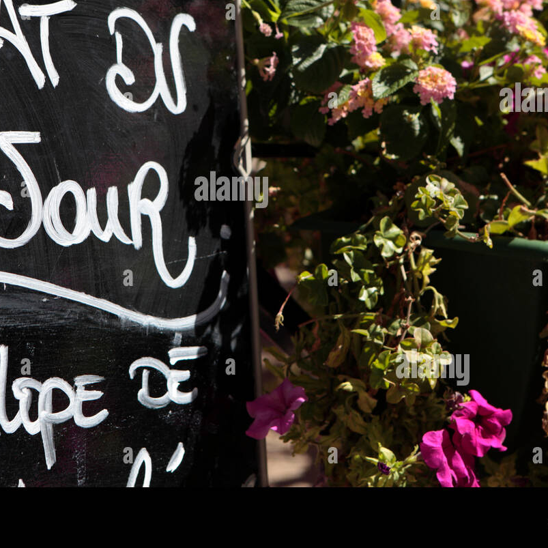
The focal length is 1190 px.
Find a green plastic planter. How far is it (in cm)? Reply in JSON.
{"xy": [503, 316], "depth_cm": 99.2}
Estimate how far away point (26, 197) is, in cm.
89.2
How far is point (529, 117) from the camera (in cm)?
107.9
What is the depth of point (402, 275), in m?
0.966
